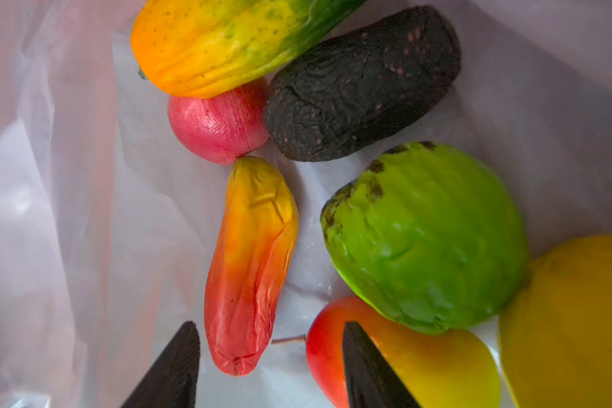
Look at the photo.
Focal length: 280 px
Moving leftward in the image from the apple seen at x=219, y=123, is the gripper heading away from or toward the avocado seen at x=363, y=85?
Away from
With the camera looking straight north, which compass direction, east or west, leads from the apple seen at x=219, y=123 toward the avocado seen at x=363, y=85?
East
